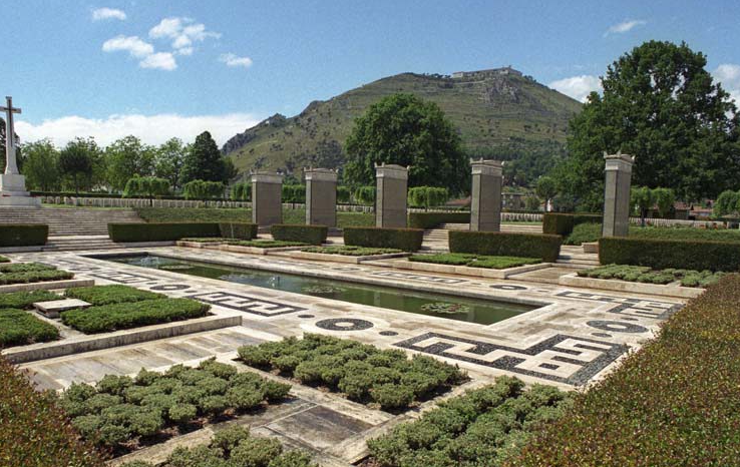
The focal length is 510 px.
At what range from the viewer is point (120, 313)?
758 cm

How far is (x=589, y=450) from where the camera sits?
8.77ft

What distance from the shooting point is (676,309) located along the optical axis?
10.6 m

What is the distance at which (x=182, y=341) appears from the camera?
729 centimetres

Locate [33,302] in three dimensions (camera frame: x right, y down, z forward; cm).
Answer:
(-613, 125, 875)

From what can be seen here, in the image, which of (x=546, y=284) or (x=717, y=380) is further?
(x=546, y=284)

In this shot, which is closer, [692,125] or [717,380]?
[717,380]

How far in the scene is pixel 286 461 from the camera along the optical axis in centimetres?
366

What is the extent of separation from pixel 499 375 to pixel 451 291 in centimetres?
641

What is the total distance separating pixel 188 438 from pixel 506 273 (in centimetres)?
1236

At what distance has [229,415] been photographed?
15.8 ft

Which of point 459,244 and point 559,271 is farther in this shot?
point 459,244

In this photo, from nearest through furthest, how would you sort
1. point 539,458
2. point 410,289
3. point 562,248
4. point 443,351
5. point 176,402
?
point 539,458 → point 176,402 → point 443,351 → point 410,289 → point 562,248

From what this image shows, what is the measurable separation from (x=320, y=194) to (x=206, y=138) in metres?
49.2

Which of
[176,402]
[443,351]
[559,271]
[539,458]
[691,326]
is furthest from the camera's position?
[559,271]

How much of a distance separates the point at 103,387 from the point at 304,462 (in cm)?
264

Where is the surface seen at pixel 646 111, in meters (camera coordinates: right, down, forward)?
(17.33, -7.63, 34.76)

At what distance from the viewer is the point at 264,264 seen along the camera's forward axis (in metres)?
17.1

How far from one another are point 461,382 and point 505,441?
1.86 metres

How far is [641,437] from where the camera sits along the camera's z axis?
2854 millimetres

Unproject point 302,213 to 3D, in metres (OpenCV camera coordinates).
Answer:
(-4.94, -1.37, 36.69)

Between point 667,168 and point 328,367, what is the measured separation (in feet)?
113

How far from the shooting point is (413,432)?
13.8ft
